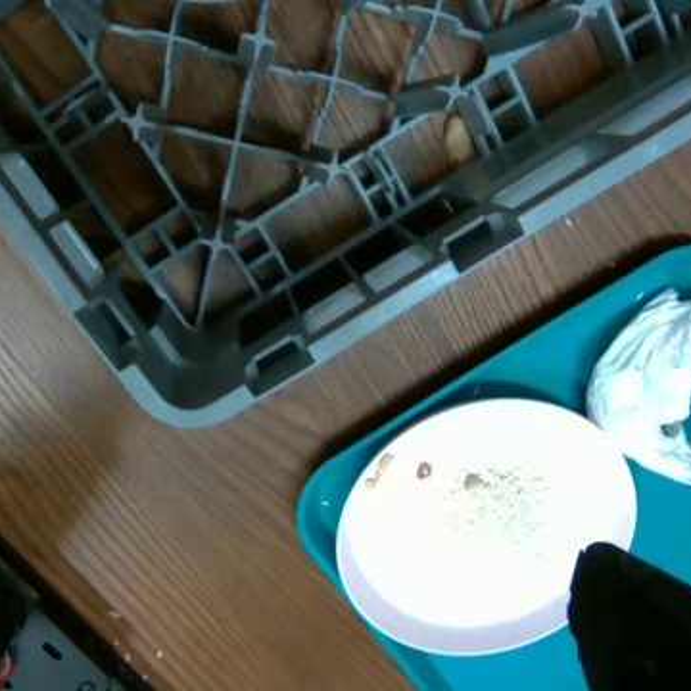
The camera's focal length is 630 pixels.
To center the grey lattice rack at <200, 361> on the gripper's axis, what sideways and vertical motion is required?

left by 1.4 in, down by 2.6 in

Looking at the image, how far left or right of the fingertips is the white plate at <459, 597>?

right by 4.8 in

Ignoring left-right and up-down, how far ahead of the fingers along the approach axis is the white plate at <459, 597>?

9.0 in

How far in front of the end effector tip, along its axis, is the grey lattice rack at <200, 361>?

7.6 in

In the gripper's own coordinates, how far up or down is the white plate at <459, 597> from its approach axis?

down by 10.2 in

